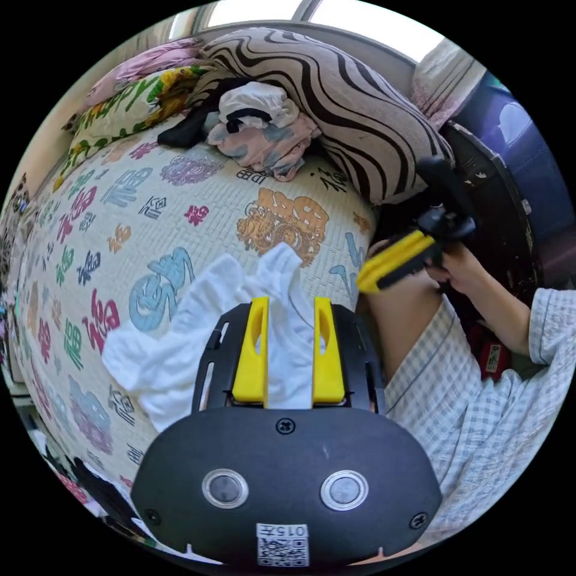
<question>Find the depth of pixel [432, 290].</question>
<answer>30.4 centimeters.</answer>
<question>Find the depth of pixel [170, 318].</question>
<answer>27.7 centimeters.</answer>
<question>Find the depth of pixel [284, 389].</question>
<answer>30.3 centimeters.</answer>
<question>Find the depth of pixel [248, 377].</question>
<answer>6.8 centimeters.</answer>
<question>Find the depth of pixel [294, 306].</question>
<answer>33.7 centimeters.</answer>
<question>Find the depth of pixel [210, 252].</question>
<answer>32.7 centimeters.</answer>
